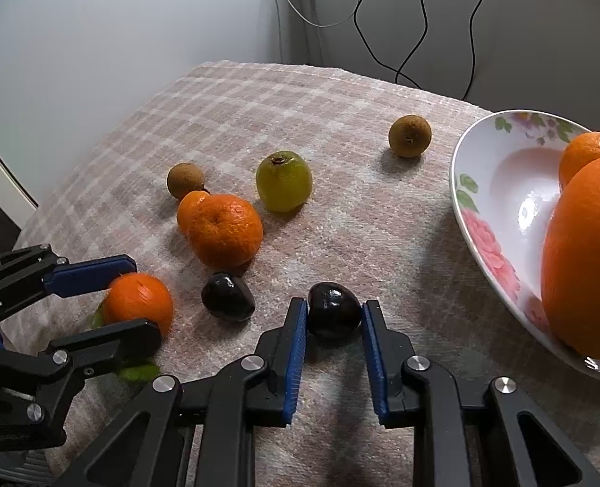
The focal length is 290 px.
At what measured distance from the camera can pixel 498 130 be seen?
5.42 inches

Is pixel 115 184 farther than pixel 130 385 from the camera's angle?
Yes

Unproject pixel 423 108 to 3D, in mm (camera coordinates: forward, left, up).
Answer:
(208, -101, 113)

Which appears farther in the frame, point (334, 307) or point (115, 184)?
point (115, 184)

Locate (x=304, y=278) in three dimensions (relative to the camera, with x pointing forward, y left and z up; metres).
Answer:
(0.145, -0.002, -0.017)

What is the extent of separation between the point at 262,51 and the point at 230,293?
0.544m

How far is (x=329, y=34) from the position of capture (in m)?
0.493

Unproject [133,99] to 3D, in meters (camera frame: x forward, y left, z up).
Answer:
(0.346, 0.255, 0.209)

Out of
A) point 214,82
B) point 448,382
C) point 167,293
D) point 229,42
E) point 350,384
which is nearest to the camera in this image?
point 448,382

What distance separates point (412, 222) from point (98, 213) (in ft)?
0.817

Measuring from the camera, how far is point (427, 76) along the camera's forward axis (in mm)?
436

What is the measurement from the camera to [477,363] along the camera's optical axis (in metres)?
0.102

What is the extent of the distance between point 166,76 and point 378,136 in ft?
1.213

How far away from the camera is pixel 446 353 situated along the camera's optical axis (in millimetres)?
109

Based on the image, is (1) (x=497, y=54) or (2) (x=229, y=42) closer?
(1) (x=497, y=54)

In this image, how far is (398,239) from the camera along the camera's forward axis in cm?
14.6

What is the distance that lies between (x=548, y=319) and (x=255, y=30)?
599 mm

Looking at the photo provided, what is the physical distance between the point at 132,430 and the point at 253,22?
0.599 meters

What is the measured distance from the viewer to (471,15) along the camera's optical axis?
11.30 inches

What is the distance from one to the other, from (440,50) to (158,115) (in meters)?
0.457

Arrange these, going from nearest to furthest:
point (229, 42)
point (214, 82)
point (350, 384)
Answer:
point (350, 384) < point (214, 82) < point (229, 42)

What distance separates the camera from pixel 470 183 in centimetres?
12.2

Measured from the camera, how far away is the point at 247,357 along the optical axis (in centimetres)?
8.3
